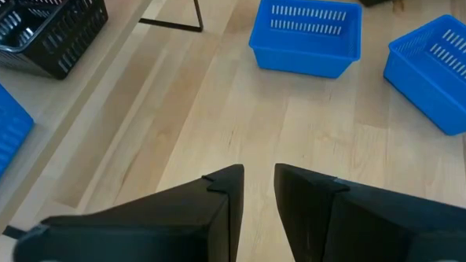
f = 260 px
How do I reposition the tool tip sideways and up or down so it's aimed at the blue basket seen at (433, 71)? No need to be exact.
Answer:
290 millimetres right and 17 millimetres up
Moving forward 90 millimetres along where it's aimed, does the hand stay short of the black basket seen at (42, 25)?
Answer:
yes
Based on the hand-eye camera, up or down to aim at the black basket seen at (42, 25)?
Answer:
up
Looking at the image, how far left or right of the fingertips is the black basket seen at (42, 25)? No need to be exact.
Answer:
164 millimetres left
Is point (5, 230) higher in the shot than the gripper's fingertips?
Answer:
no
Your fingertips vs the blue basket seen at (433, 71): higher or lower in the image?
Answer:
lower
